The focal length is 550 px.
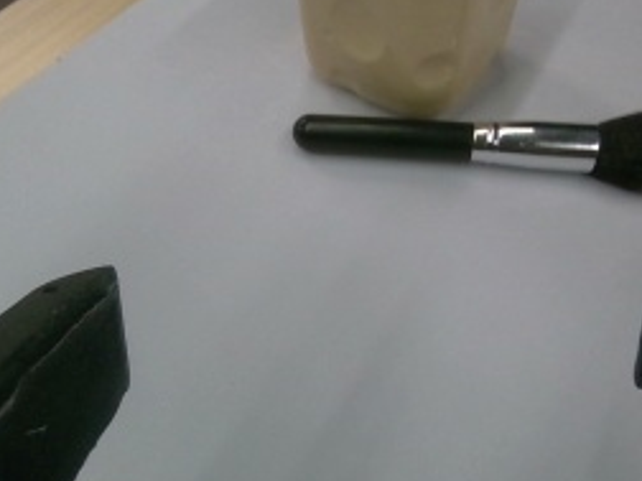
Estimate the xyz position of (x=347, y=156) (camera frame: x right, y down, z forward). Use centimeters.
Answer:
(1.2, -3.8, 25.1)

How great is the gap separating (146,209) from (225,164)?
41 millimetres

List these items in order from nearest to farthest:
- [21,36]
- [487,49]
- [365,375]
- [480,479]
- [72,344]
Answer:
[72,344] → [480,479] → [365,375] → [487,49] → [21,36]

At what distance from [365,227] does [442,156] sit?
47mm

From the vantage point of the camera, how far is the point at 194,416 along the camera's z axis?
0.193 meters

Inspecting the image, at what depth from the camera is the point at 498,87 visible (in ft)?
0.885

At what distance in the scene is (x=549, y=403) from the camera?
18.7 cm

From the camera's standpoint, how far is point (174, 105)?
0.275 meters

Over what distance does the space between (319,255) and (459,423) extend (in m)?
0.083

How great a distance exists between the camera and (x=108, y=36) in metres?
0.307

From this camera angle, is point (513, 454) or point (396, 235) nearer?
point (513, 454)

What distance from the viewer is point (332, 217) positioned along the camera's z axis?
23.4cm

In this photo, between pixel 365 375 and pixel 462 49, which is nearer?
pixel 365 375

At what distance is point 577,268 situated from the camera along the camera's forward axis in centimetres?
21.4

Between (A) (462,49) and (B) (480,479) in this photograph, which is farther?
(A) (462,49)

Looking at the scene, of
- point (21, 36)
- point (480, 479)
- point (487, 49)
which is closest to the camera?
point (480, 479)

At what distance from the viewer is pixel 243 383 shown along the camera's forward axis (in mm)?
198

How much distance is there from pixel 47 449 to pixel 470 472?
14.5cm

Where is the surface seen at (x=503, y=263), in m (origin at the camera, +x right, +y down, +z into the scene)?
(0.072, 0.009, 0.218)

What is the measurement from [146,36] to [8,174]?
10.6 cm

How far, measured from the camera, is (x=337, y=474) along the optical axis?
0.587 ft

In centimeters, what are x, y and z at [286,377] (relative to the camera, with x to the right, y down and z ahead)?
(-1.2, 4.9, 19.8)

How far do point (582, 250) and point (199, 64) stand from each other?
206 mm
